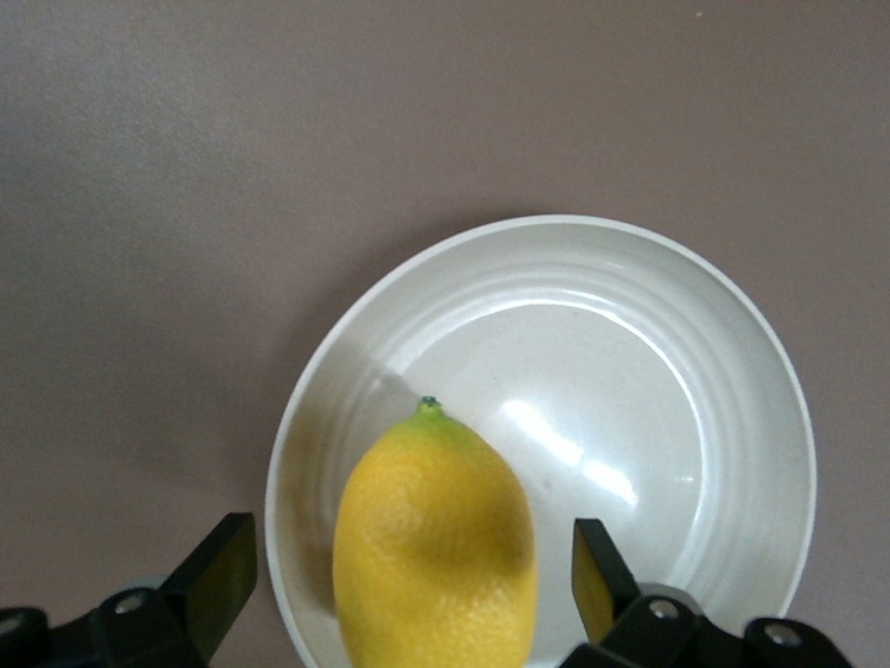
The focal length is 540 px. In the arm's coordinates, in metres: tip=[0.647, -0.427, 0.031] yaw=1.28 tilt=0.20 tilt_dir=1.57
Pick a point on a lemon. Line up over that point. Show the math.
Lemon: pixel (434, 539)
Going straight down, the gripper lands at: (415, 543)
Gap right in the image ~ 0.002 m
Gap up in the image ~ 0.012 m
Image right, in the arm's axes = (cos(yaw), sin(yaw)) = (cos(1.28), sin(1.28)) = (0.287, 0.958)
Image up, in the arm's axes = (-sin(yaw), cos(yaw)) = (-0.958, 0.287)
Move = gap right * image right + gap up * image up = 0.002 * (0.287, 0.958) + 0.012 * (-0.958, 0.287) = (-0.011, 0.005) m
Target = tip + move = (0.647, -0.427) + (-0.011, 0.005) = (0.636, -0.422) m
Length of the move = sqrt((-0.011)**2 + 0.005**2) = 0.012 m
Lined up to begin with (within 0.02 m)? 0.012 < 0.02, so yes
